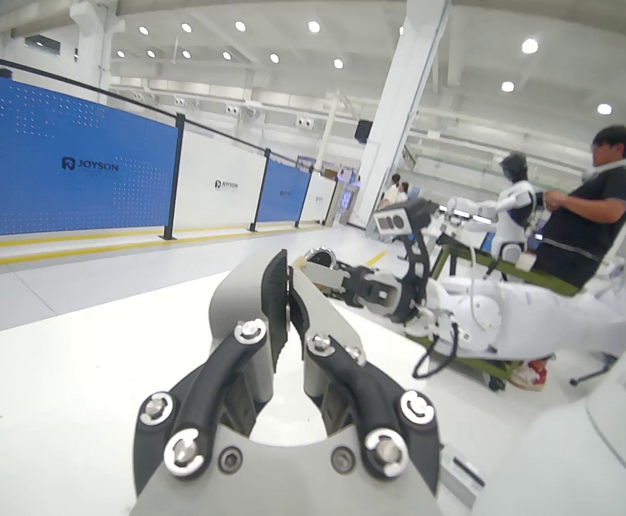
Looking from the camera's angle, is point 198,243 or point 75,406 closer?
point 75,406

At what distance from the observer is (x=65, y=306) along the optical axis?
123.8 cm

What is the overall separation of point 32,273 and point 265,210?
2.889 m

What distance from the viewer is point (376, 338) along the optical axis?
0.668m

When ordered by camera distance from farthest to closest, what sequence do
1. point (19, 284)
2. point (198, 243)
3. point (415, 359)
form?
point (198, 243), point (19, 284), point (415, 359)

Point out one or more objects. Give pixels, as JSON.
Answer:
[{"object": "thin metal key", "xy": [290, 307]}]

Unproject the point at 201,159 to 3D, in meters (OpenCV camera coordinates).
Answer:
(-1.121, -0.990, 2.636)

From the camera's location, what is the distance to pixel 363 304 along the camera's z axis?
31.0cm

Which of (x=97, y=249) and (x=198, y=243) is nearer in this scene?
(x=97, y=249)

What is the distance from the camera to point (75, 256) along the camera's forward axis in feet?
5.494

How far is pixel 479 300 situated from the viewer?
0.359 m

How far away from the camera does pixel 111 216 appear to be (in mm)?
2014

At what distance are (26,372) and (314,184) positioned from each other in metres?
4.865

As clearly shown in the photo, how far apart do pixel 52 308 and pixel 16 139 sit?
104.6 cm

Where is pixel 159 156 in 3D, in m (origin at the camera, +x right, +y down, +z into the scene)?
(-1.320, -0.877, 2.215)

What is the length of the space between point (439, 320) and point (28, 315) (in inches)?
67.03

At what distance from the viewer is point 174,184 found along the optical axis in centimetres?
245.6

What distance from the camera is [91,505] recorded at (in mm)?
195
